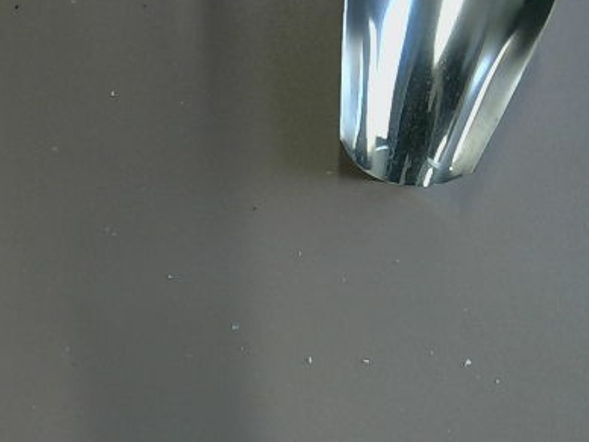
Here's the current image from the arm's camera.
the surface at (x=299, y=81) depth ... 368 mm
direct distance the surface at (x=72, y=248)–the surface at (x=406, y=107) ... 187 mm
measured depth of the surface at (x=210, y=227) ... 366 mm
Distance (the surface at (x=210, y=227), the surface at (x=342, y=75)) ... 102 mm
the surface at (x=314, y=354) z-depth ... 363 mm
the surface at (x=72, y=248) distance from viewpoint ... 368 mm
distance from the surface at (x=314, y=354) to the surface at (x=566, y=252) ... 138 mm
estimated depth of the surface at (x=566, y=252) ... 361 mm
